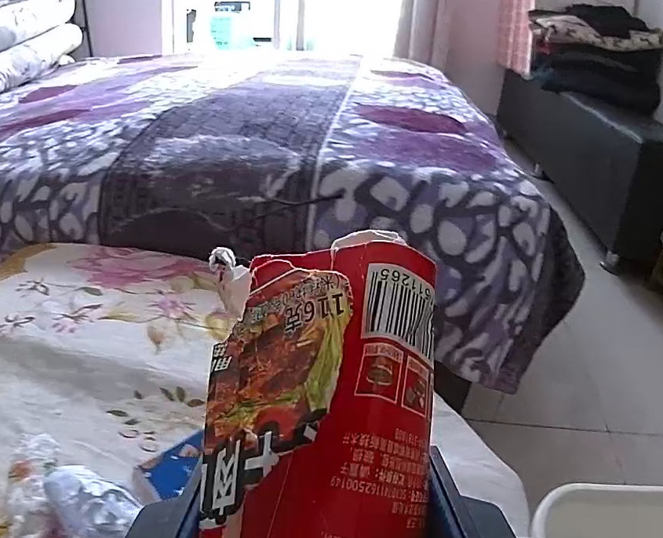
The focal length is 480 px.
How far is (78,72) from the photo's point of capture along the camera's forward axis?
4.946 ft

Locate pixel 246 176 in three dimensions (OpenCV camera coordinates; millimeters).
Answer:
(-95, -108, 542)

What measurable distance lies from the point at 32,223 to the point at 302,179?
36.8 cm

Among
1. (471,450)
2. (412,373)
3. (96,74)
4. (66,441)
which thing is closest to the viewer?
(412,373)

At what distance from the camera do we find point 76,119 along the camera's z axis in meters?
0.77

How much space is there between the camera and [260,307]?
0.336ft

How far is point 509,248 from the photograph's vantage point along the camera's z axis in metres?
0.51

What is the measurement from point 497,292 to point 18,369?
47.8 cm

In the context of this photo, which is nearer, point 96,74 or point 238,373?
point 238,373

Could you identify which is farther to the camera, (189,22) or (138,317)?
(189,22)

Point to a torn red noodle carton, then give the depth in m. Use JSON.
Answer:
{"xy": [331, 445], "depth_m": 0.080}

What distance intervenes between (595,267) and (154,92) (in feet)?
3.89

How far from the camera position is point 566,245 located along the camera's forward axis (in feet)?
1.85

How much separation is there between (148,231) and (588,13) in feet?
5.94

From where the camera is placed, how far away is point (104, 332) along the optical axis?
39.6cm

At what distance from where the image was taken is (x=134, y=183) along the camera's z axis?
21.40 inches

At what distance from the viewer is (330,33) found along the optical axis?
2.37 meters

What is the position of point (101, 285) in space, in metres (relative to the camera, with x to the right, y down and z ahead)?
(-0.238, 0.011, 0.464)
